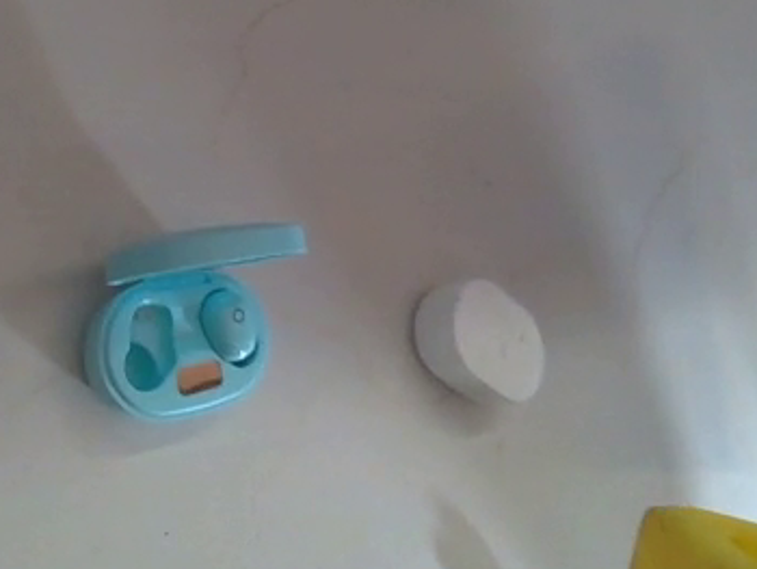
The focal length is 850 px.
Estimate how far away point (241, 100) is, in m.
0.30
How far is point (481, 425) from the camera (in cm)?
35.4
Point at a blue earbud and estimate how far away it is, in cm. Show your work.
Position in the image: (226, 314)
Endpoints: (209, 295), (250, 356)
Span in pixels = √((250 − 209)² + (356 − 295)²) = 73 px
True span ≈ 2.2 cm
Distance from the camera = focal length × true span / span in pixels = 850 × 2.2 / 73 = 25.6 cm
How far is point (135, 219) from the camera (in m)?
0.26
